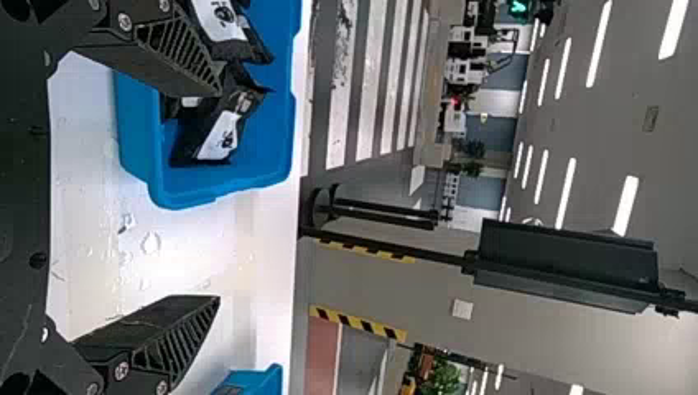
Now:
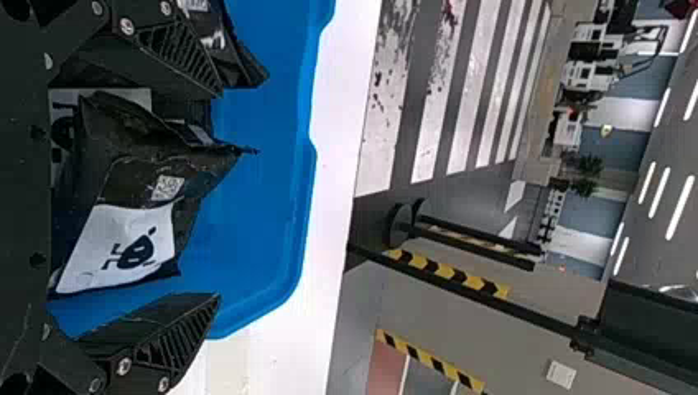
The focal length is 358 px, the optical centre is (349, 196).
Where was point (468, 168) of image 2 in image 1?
[374, 155]
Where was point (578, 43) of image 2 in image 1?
[454, 43]
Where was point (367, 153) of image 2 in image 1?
hidden
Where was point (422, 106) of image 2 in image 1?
[329, 99]
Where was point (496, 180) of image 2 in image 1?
[399, 166]
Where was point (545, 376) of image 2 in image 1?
[451, 313]
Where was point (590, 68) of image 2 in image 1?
[465, 64]
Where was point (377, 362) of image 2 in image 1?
[314, 335]
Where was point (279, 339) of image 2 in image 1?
[268, 232]
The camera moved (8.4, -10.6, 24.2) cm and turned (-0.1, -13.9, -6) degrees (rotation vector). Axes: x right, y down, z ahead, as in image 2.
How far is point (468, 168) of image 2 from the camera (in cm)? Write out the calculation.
Match in image 1: (374, 155)
Lens distortion: small
With the camera's turn undone = (374, 155) rotated by (0.1, 13.9, 6) degrees = (469, 160)
Disparity in y = 160 - 168 = -8 px, too small to triangulate
Estimated depth ~ 365.7 cm
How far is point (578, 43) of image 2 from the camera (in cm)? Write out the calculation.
Match in image 1: (454, 43)
Lens distortion: small
With the camera's turn undone = (454, 43) rotated by (0.1, 13.9, 6) degrees = (576, 42)
Disparity in x = 576 - 578 = -2 px, too small to triangulate
Estimated depth ~ 729.1 cm
